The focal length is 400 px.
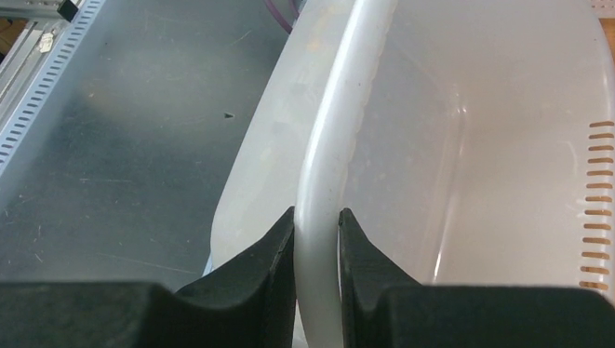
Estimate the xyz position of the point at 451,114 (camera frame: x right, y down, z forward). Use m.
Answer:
(0.113, -0.046, 0.304)

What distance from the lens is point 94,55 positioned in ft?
2.016

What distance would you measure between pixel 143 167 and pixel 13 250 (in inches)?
7.17

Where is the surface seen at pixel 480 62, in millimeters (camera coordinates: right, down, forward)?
(135, -87, 301)

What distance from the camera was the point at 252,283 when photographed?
0.269 feet

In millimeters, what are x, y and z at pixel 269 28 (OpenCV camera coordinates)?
(-51, -201, 552)

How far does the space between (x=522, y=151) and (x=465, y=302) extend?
317 mm

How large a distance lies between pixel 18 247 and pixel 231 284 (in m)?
0.542

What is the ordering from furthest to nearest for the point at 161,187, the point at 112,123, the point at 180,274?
the point at 112,123, the point at 161,187, the point at 180,274

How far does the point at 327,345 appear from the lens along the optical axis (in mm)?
133

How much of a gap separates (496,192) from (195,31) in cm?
47.0

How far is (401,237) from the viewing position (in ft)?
0.950

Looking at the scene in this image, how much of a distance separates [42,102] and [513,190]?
62.9 cm

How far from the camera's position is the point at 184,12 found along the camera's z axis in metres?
0.605

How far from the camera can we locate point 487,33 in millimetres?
295

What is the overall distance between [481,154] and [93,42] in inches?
23.32

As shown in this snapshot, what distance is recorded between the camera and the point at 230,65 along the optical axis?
54.1 centimetres

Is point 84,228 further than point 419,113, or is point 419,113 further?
point 84,228

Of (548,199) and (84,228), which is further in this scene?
(84,228)

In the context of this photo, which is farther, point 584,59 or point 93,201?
point 93,201

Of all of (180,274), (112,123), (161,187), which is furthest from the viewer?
(112,123)

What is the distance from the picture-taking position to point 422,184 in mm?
297

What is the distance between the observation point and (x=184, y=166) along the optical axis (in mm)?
494
